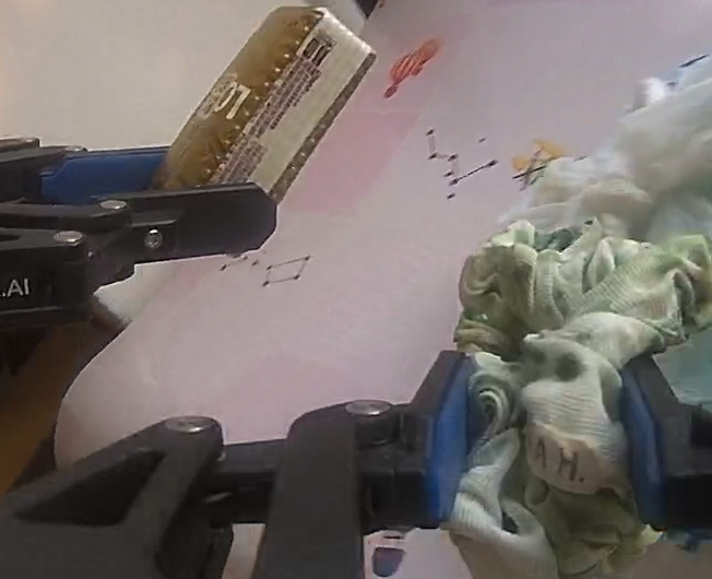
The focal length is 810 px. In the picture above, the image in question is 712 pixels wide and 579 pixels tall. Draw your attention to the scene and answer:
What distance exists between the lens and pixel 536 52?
541mm

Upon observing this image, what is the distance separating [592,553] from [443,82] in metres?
0.500

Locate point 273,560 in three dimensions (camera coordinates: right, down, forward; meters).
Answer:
(-0.008, 0.024, 0.070)

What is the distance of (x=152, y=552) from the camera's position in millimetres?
73

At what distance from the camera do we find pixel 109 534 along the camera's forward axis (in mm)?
74

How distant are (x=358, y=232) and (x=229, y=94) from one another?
29.5 cm

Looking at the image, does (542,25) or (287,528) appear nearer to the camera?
(287,528)

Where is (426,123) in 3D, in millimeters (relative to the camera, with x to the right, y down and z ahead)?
(48, -116, 562)

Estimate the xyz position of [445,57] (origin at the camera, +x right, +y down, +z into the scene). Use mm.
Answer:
(65, -177, 602)

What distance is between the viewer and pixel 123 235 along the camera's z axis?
0.195 m

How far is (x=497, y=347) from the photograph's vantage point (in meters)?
0.140

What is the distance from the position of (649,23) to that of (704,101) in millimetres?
248

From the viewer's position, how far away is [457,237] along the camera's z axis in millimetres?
473

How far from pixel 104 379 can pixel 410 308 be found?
25.7cm

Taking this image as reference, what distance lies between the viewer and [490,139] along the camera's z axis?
51.3cm

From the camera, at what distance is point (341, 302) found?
497mm

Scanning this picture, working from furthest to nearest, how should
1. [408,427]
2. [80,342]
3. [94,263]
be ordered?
[80,342] → [94,263] → [408,427]

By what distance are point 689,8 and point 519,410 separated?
45.0 centimetres

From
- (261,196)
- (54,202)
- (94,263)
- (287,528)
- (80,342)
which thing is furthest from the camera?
(80,342)

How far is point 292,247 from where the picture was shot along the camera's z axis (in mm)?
561

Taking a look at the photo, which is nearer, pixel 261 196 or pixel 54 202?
pixel 261 196

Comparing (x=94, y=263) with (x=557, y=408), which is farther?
(x=94, y=263)

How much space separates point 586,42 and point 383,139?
16.1cm
